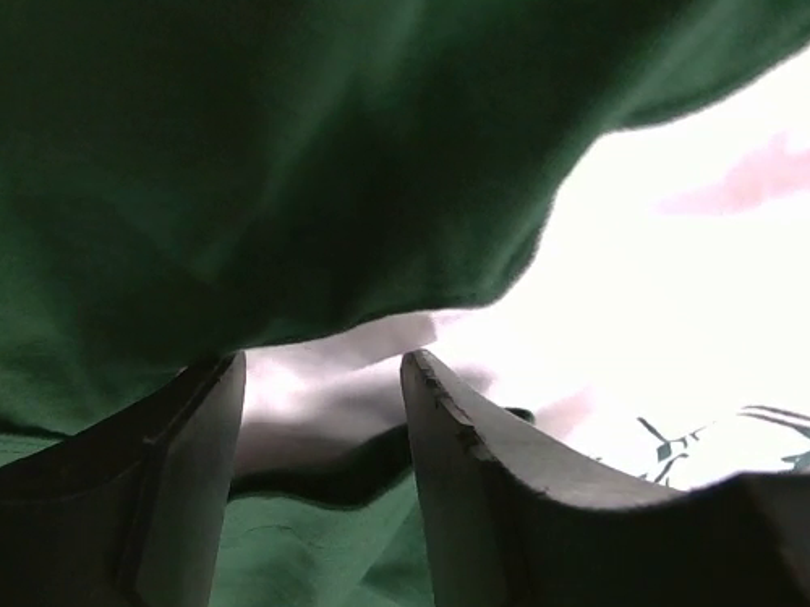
What's the distance to the dark green sleeve seen at x=141, y=125 from the camera position? (Unit: centimeters) A rough figure will do.
~10 cm
Tell me if the dark green sleeve seen at x=141, y=125 is further right than the fingers. Return a boolean.
False
